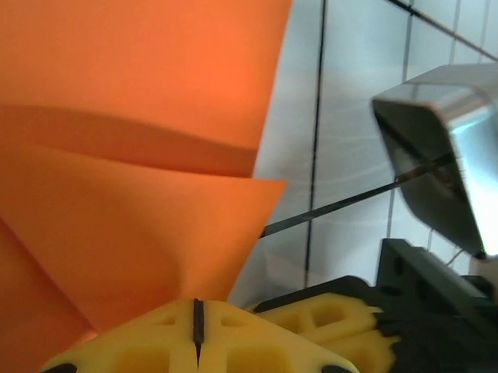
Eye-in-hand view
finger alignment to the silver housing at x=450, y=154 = right 5.7 cm / up 3.7 cm
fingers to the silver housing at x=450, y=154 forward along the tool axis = 1.3 cm
